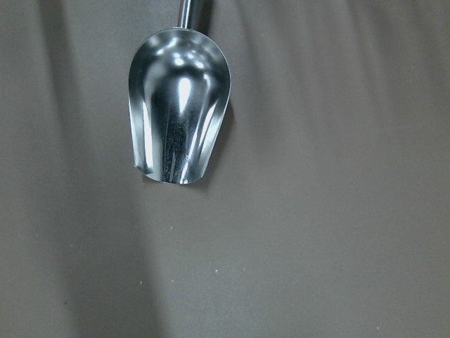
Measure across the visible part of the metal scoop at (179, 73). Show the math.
Physical size ≈ 16.1 cm
Opposite edges: (179, 13), (179, 184)
Size in pixels = 184 - 13 = 171 px
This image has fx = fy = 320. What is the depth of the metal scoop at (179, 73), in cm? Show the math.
Distance from the camera = focal length · physical size / size in pixels = 320 · 16.1 / 171 = 30.1 cm
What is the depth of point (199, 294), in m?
0.335
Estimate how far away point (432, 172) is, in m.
0.355
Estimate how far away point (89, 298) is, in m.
0.328
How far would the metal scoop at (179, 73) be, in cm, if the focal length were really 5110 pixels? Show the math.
Distance from the camera = focal length · physical size / size in pixels = 5110 · 16.1 / 171 = 481.1 cm
